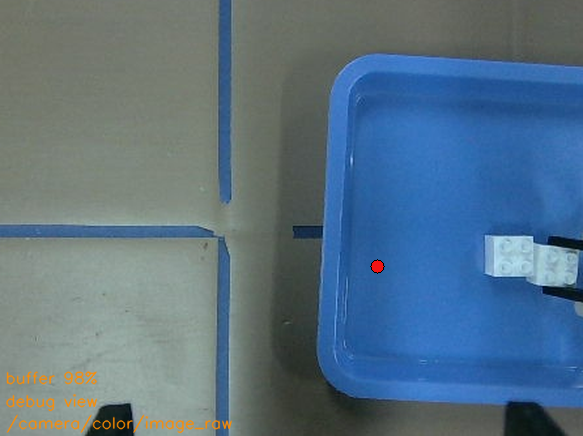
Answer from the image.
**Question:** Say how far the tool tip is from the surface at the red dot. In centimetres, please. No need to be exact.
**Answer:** approx 34 cm

